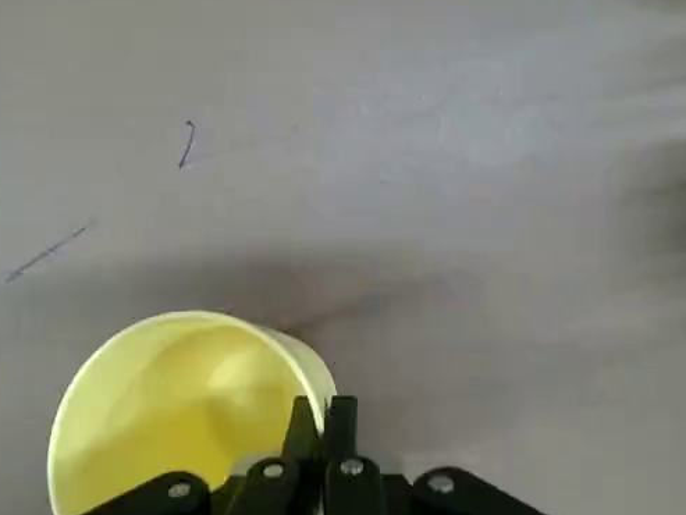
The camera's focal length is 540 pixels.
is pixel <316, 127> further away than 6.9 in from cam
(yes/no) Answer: yes
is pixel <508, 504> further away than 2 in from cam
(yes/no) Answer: yes
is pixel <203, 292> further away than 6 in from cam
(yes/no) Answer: yes
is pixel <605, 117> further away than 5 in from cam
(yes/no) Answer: yes
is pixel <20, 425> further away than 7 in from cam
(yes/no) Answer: yes
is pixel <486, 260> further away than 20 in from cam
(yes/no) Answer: no
